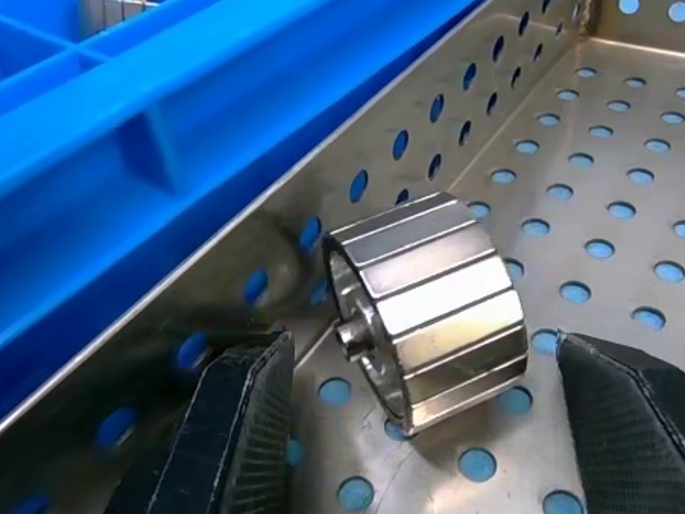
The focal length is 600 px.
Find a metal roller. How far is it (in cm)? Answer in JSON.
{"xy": [432, 318], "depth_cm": 8.9}
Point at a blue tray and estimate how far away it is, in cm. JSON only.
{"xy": [56, 164], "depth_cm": 7.6}
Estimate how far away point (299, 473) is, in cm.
10.2
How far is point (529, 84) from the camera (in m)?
0.17
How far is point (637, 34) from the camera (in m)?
0.18
